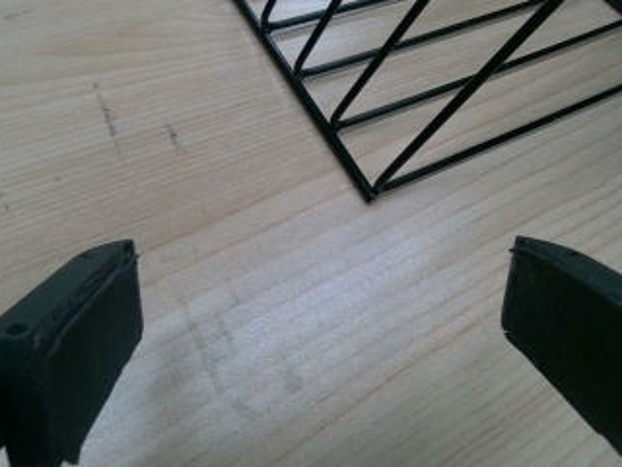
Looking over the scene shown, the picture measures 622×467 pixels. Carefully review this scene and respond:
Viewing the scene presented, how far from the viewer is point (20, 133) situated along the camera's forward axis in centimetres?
15.4

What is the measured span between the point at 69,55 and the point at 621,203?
0.781 ft

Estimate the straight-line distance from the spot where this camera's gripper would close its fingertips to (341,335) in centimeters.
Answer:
3.7

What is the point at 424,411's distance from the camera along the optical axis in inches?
5.19

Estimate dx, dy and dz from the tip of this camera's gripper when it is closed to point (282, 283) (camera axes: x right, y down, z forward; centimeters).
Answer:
(-1.0, 0.9, 3.0)

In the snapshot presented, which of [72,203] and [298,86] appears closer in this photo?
[72,203]

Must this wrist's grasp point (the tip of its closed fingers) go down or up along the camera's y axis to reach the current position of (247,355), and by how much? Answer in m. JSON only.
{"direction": "down", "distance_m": 0.031}

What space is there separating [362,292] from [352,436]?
45 mm

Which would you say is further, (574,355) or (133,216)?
(133,216)

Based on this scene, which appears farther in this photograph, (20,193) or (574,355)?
(20,193)

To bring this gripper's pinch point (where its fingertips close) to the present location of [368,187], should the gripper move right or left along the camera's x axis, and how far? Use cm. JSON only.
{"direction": "right", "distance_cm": 2.1}

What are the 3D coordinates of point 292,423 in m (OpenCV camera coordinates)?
(-0.006, 0.056, 0.125)

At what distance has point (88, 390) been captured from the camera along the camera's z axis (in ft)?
0.231

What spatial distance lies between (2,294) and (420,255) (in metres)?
0.142

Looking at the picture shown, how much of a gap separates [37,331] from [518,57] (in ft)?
0.750

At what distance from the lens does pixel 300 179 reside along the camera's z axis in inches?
6.42

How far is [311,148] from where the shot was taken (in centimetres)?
17.0

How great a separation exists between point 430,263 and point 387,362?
40mm

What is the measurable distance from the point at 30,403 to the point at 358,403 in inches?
3.74

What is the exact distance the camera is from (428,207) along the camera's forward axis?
0.545 feet

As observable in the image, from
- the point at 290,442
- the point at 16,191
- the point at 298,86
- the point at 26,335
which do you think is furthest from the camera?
the point at 298,86

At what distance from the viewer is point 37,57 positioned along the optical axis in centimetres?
17.1

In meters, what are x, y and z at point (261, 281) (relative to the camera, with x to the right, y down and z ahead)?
(-0.017, 0.016, 0.143)

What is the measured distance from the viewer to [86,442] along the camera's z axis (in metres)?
0.115

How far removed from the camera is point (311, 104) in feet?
0.574

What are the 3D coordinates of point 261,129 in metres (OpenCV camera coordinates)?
(-0.020, -0.042, 0.171)

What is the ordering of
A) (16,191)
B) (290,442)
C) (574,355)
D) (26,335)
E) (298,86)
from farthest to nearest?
(298,86) > (16,191) > (290,442) > (574,355) > (26,335)
